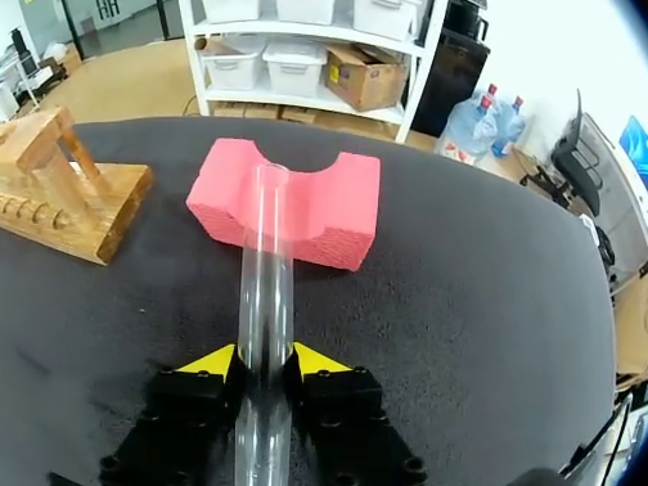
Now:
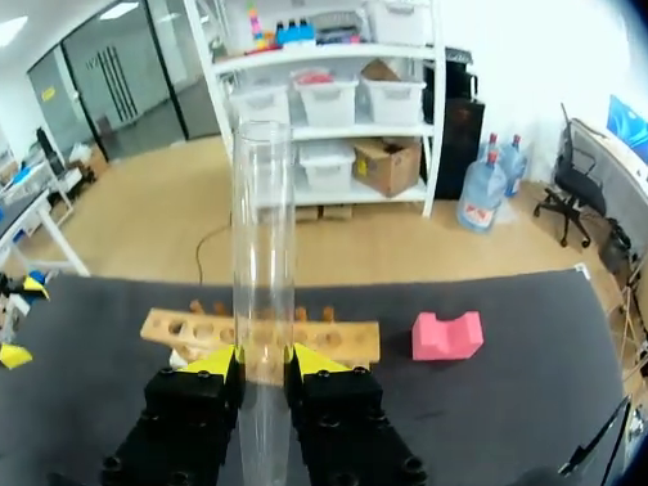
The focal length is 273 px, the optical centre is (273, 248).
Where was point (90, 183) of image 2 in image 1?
[61, 80]
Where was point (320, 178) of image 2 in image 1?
[284, 76]
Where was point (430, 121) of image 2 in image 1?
[420, 43]
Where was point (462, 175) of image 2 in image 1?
[447, 111]
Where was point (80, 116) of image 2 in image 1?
[60, 16]
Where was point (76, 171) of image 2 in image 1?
[47, 69]
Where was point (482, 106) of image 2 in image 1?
[487, 50]
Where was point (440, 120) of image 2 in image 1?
[432, 45]
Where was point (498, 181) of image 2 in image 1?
[487, 128]
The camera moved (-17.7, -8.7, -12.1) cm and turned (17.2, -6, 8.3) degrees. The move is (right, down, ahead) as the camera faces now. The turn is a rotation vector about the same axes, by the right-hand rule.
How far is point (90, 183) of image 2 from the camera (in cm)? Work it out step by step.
In image 1: (61, 80)
Lens distortion: too large to triangulate
Depth by eye: about 312.6 cm
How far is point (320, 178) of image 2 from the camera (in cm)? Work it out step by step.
In image 1: (284, 76)
Lens distortion: too large to triangulate
Depth by eye: about 146.1 cm
